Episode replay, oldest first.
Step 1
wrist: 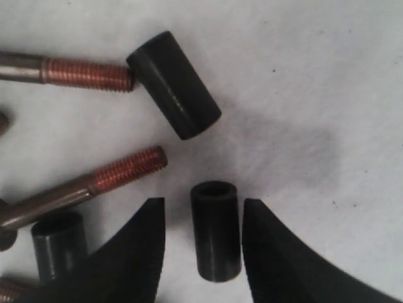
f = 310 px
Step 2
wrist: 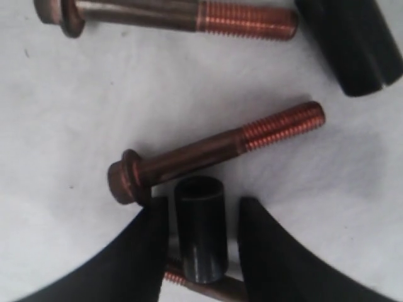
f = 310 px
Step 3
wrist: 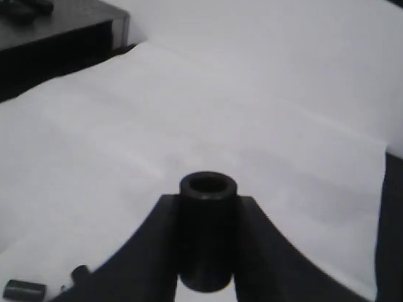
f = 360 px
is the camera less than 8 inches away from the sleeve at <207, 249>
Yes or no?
yes

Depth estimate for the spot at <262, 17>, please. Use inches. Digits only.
25.6

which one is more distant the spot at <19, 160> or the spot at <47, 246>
spot at <19, 160>

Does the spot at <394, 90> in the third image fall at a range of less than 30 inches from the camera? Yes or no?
yes

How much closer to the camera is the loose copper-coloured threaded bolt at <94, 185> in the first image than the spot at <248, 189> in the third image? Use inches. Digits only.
16.3

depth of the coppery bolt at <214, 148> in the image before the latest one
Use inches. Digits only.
3.8

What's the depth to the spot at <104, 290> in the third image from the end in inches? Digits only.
2.4

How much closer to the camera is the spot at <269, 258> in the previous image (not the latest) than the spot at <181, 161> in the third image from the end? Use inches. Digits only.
1.7

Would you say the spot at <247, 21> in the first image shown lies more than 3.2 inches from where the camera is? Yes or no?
yes

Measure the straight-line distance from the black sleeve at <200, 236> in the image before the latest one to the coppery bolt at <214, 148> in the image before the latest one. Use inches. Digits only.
1.1

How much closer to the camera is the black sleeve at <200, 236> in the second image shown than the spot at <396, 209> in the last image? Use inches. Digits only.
18.6

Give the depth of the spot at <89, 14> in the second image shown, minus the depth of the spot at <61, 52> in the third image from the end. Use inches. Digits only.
-1.0

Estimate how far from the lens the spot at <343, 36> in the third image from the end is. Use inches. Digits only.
4.4

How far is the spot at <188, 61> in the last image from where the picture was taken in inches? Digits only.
29.9

